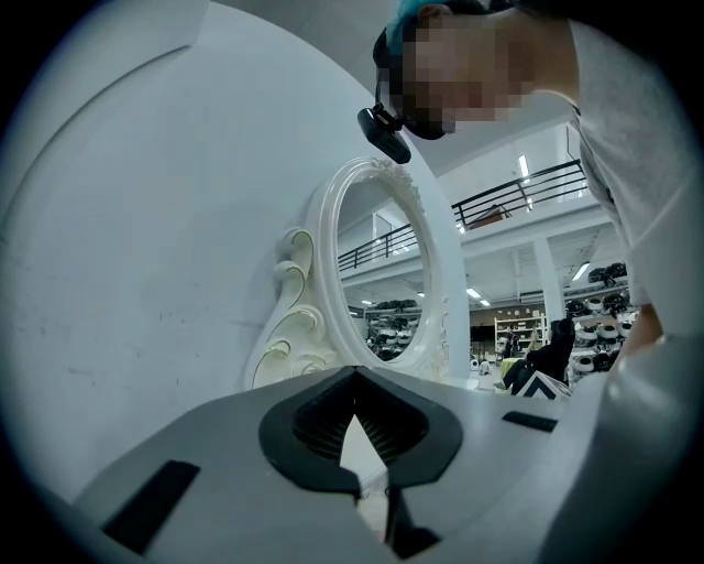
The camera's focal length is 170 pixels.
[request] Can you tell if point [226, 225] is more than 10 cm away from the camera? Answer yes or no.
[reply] yes
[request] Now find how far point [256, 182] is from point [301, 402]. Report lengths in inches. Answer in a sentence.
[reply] Between point [301, 402] and point [256, 182], the distance is 13.7 in.
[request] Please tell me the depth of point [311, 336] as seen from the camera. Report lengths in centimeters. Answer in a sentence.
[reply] Point [311, 336] has a depth from the camera of 25.8 cm.
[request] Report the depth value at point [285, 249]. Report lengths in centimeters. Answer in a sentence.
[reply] From the viewpoint of this photo, point [285, 249] is 25.5 cm away.
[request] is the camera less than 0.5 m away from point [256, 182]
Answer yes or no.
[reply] yes
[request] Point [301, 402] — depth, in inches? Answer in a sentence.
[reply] From the lens, point [301, 402] is about 2.5 in away.
